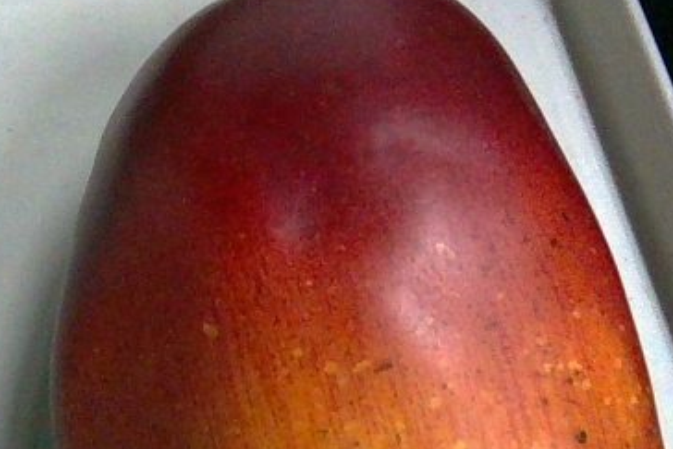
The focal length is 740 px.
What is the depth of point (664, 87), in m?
0.106
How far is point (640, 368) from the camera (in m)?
0.069
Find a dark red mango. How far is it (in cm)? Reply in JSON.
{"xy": [363, 355], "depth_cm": 6.1}
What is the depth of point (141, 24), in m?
0.125
